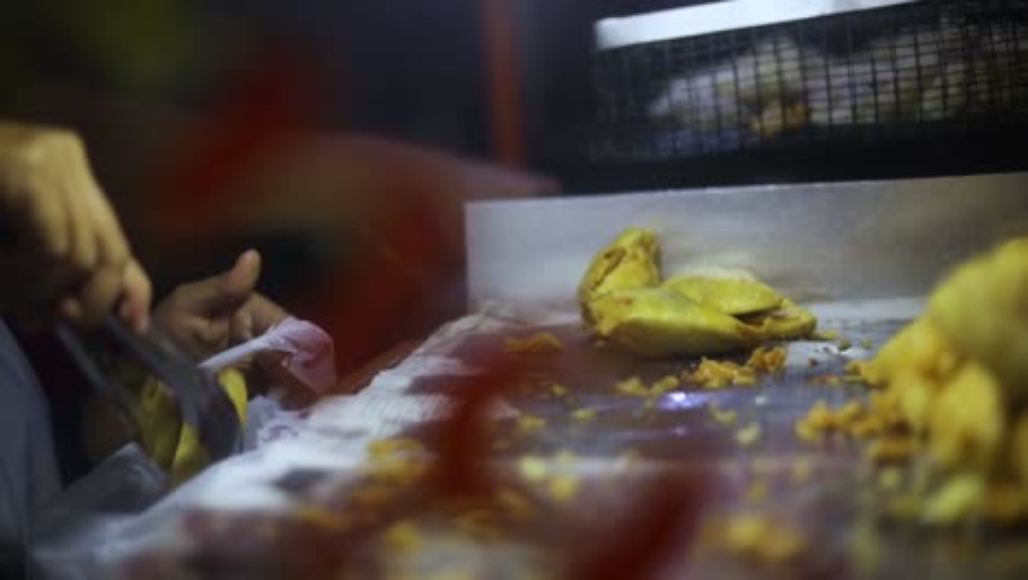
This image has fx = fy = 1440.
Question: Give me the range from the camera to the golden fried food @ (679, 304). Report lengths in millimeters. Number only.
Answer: 1062

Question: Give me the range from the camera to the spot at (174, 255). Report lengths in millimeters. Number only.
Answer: 843

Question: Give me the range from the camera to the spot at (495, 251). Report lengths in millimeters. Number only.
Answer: 1295

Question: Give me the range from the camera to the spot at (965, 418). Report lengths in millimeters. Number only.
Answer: 736

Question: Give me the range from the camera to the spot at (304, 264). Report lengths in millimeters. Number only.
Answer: 935

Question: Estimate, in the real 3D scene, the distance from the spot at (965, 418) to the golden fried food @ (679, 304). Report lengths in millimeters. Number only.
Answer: 348

